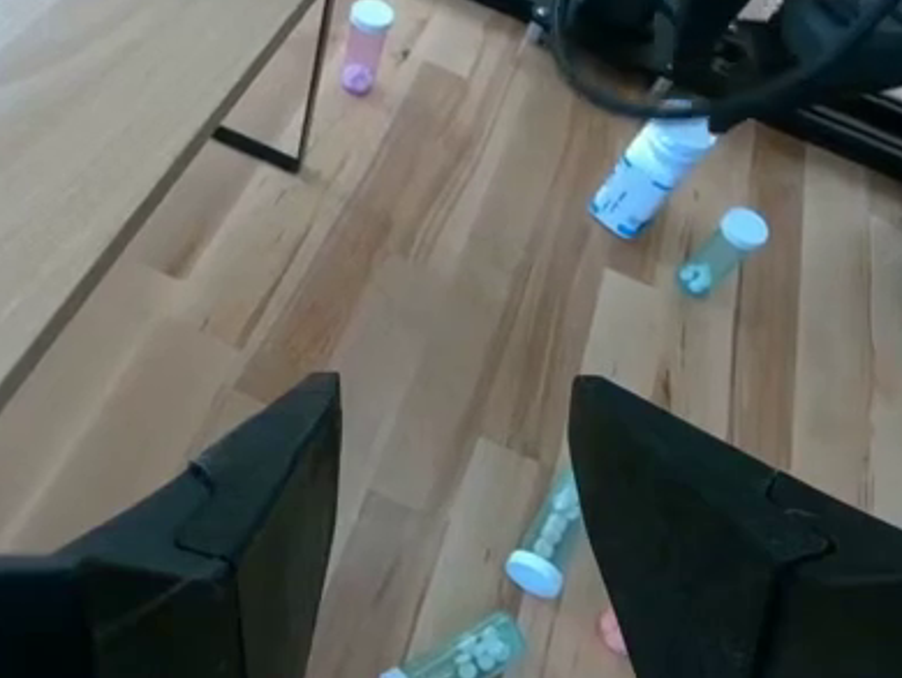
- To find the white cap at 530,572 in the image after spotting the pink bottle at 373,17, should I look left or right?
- Right.
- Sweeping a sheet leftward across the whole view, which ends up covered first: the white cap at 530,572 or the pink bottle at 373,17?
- The white cap.
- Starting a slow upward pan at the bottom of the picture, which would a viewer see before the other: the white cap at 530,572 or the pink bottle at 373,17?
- The white cap.
